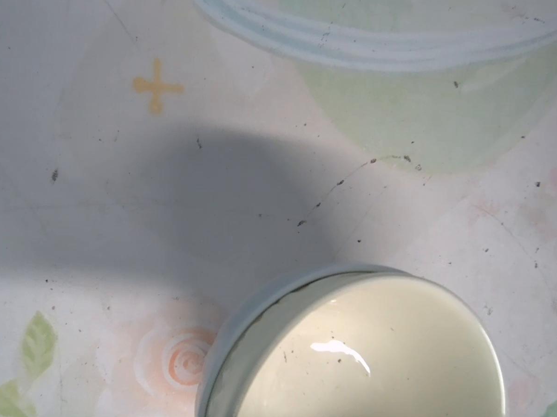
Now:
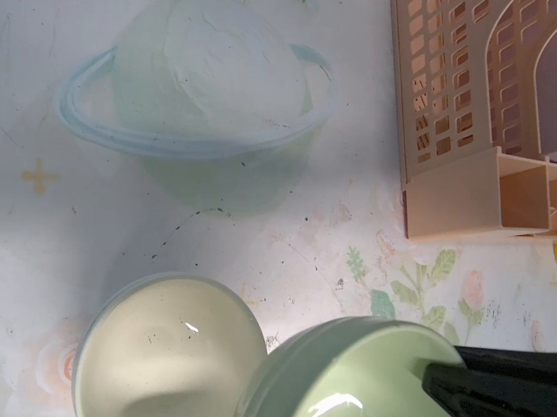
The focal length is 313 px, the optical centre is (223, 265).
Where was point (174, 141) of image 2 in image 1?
[353, 39]
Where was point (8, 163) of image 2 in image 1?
[114, 63]
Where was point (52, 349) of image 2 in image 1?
[157, 338]
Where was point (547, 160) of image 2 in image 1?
out of view
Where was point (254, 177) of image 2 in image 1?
[468, 108]
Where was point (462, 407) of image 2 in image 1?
moved
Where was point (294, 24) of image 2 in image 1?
out of view
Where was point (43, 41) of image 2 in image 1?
out of view
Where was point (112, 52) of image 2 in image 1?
out of view
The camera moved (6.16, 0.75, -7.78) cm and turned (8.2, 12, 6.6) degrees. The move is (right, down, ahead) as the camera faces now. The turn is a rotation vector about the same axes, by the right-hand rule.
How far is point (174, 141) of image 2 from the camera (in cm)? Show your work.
Same point in image 1: (353, 39)
Lens distortion: small, but non-square pixels can throw off triangulation
Depth by eye ≈ 26.7 cm
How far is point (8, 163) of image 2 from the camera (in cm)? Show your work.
Same point in image 1: (114, 63)
Lens distortion: small, but non-square pixels can throw off triangulation
Depth by eye ≈ 22.2 cm
